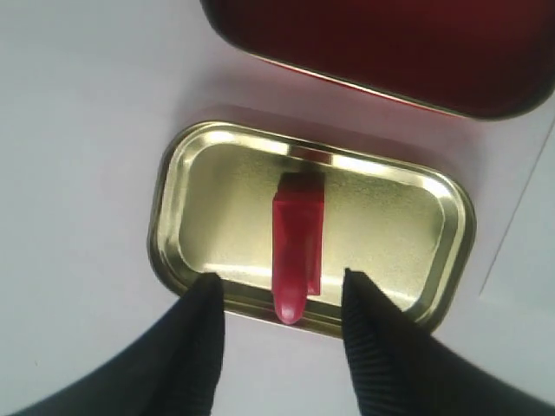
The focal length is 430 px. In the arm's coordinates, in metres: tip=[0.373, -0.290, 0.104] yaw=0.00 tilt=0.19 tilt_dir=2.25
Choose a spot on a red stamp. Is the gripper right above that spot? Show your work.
Red stamp: pixel (299, 229)
Going straight down, the gripper lands at: (294, 247)
Offset right in the image ≈ 0.002 m
Offset up in the image ≈ 0.006 m
Image right, in the arm's axes = (cos(yaw), sin(yaw)) = (cos(0.00), sin(0.00)) = (1.000, 0.000)
Image up, in the arm's axes = (-sin(yaw), cos(yaw)) = (0.000, 1.000)
Move = offset right × image right + offset up × image up = 0.002 × (1.000, 0.000) + 0.006 × (0.000, 1.000) = (0.002, 0.006) m
Target = tip + move = (0.373, -0.290) + (0.002, 0.006) = (0.375, -0.284) m
Length of the move = √(0.002² + 0.006²) = 0.006 m
Lined up (within 0.02 m)? 0.006 < 0.02, so yes
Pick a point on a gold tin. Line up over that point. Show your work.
Gold tin: pixel (163, 219)
Going straight down, the gripper lands at: (294, 247)
Offset right in the image ≈ -0.061 m
Offset up in the image ≈ 0.002 m
Image right, in the arm's axes = (cos(yaw), sin(yaw)) = (cos(0.00), sin(0.00)) = (1.000, 0.000)
Image up, in the arm's axes = (-sin(yaw), cos(yaw)) = (0.000, 1.000)
Move = offset right × image right + offset up × image up = -0.061 × (1.000, 0.000) + 0.002 × (0.000, 1.000) = (-0.061, 0.002) m
Target = tip + move = (0.373, -0.290) + (-0.061, 0.002) = (0.312, -0.288) m
Length of the move = √((-0.061)² + 0.002²) = 0.061 m
Lined up to begin with (within 0.02 m)? 0.061 ≥ 0.02, so no
